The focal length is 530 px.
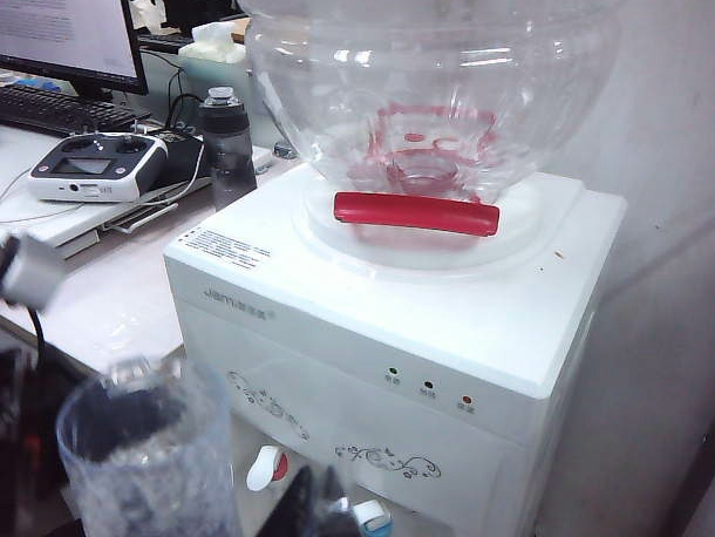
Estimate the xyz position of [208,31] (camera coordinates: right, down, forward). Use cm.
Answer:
(-32.3, -51.3, 115.6)

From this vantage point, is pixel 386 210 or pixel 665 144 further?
pixel 665 144

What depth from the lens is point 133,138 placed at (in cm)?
85.1

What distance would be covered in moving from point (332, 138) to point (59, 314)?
1.667 ft

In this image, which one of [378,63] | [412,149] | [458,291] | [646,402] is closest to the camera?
[378,63]

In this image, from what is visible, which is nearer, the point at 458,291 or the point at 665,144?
the point at 458,291

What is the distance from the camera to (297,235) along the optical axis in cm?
42.1

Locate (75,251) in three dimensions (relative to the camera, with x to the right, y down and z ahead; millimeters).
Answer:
(-405, -25, 775)

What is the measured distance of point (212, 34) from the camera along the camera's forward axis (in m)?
1.153

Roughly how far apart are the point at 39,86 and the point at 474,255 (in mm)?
1228

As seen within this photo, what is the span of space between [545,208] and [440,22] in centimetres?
22.6

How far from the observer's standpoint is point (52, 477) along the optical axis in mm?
276

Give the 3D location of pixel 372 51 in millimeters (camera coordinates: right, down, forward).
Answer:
(8, -115, 282)

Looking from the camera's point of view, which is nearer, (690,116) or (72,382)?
(72,382)

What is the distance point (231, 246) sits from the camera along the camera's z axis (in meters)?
0.410

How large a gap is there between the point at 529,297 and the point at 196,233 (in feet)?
0.845

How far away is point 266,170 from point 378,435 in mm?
759

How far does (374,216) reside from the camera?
349 mm

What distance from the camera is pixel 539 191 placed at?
18.05 inches

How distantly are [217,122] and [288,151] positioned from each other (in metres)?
0.321

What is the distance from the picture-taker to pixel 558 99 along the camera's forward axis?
306 mm

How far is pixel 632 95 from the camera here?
46.7 cm

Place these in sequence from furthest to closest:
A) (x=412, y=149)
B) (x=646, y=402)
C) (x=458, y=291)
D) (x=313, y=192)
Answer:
(x=646, y=402)
(x=313, y=192)
(x=458, y=291)
(x=412, y=149)
